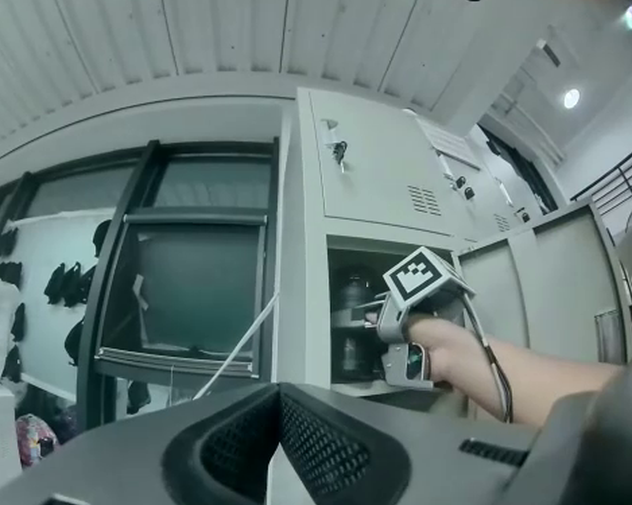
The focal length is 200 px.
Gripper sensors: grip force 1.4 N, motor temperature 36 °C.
Q: Are the camera and the point at (355, 298) separated by more than 0.5 m? Return JSON.
A: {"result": false}
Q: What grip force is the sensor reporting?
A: The reported grip force is 1.4 N.
Q: camera to the spot at pixel (216, 287) distance pls
Give it in m. Return JSON.
A: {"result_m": 1.065}
Q: How far is the spot at pixel (337, 344) from me, looking through this camera? Give it in m. Return JSON.
A: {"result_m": 0.285}
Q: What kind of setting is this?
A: Indoors, beside metal lockers
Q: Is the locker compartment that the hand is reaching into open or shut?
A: Open
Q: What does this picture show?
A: A person's arm, with a device bearing a black-and-white square marker on the hand, reaches into an open compartment of a pale metal locker beside a dark-framed window.
